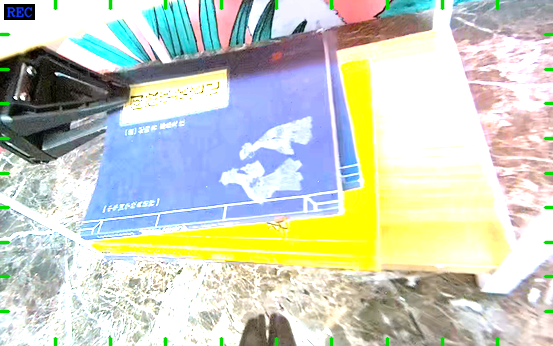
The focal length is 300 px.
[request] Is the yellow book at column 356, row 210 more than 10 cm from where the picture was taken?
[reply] yes
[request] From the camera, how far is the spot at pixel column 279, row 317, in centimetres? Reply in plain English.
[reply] Estimated at 8.7 cm.
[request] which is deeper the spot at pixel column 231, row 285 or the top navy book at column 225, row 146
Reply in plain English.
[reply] The spot at pixel column 231, row 285 is more distant.
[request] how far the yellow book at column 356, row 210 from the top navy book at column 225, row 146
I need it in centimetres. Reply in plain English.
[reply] Roughly 9.2 cm.
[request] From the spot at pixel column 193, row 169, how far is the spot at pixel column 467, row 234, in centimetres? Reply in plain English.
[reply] I'd say 16.8 cm.
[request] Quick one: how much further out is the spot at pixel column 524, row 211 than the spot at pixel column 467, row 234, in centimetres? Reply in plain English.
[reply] Estimated 3.3 cm.
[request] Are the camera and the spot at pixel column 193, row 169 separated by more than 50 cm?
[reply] no
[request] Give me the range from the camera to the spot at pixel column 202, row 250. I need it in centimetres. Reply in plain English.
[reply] About 18.9 cm.
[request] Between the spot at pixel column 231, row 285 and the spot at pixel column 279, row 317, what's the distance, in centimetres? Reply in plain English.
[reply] Best guess: 16.3 cm.
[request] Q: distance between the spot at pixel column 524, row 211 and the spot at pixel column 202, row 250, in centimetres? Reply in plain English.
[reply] That's roughly 21.4 cm.
